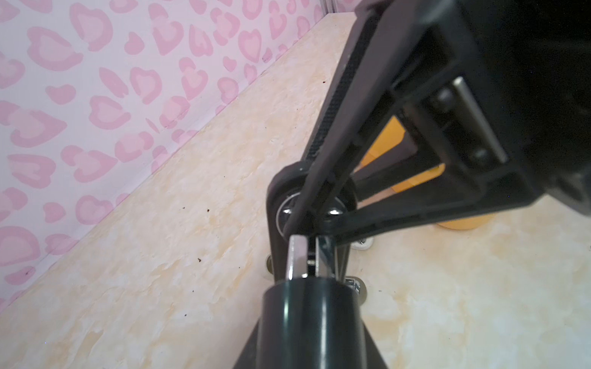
Operator: Find the difference in distance from the camera, the surface at (311, 8) versus the surface at (590, 329). Answer in centimeters. Number only.
Robot: 56.0
Operator: Which lies at the greater depth: the surface at (83, 226) or the surface at (470, 182)?
Robot: surface at (83, 226)
Operator: Need to know how much deeper the surface at (412, 329) is than the surface at (533, 193). Answer in centimeters. Number only.
Robot: 15.5
Operator: how far away is the surface at (168, 166) from the camera in this shot
Answer in centimeters. Number only.
Robot: 54.7
